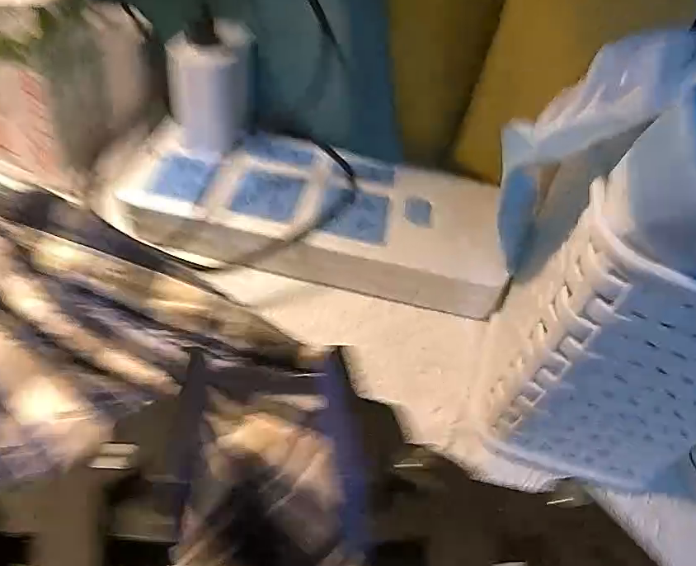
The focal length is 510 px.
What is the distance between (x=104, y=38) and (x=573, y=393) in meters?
0.260

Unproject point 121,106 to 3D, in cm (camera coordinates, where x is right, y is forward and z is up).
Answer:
(-12.2, 24.6, 9.6)

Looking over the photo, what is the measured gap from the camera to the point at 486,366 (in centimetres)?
20.5

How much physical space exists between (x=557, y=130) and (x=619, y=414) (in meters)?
0.096

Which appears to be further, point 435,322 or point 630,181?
point 435,322

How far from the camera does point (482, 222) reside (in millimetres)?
222

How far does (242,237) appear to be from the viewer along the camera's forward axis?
0.208 meters

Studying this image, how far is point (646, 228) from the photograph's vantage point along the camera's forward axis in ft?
0.355

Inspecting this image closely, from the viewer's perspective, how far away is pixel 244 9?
19.8 centimetres

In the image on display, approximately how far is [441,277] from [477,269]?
1.6 centimetres

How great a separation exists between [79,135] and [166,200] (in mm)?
72

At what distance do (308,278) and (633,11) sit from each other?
0.168m

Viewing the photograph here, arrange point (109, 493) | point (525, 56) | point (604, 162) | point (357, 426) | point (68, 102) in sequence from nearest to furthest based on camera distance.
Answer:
point (109, 493) → point (357, 426) → point (604, 162) → point (525, 56) → point (68, 102)

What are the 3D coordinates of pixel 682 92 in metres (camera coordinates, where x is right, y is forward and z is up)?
(0.086, 0.101, 0.043)

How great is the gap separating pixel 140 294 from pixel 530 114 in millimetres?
177

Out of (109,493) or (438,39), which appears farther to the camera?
(438,39)

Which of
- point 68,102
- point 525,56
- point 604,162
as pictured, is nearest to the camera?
point 604,162

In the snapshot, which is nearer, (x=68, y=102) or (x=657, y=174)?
(x=657, y=174)

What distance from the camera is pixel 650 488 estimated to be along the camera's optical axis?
170 millimetres

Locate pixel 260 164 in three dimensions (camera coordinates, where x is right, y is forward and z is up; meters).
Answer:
(-0.040, 0.228, 0.054)

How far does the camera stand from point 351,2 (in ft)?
0.585

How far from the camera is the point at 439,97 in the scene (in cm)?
22.1

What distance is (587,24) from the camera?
0.493 feet
